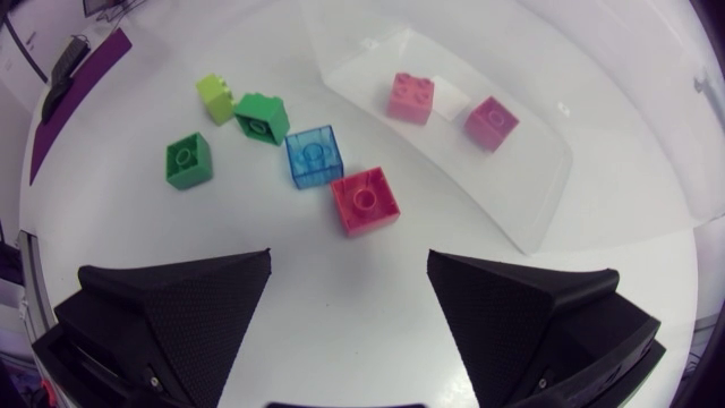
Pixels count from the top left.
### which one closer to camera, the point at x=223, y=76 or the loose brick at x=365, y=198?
The loose brick at x=365, y=198

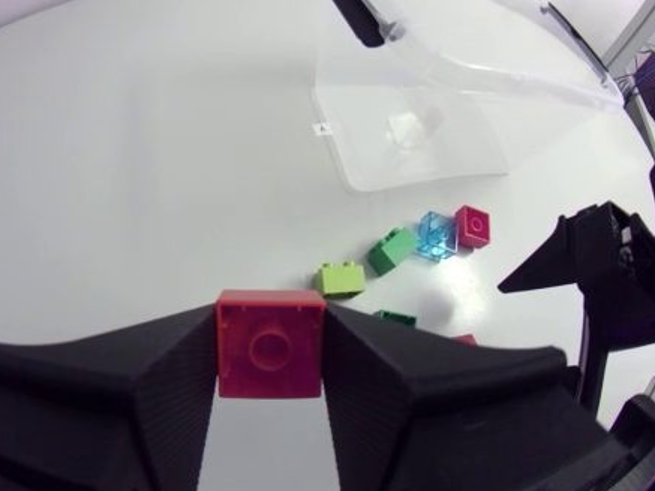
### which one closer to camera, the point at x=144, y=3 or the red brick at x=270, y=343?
The red brick at x=270, y=343

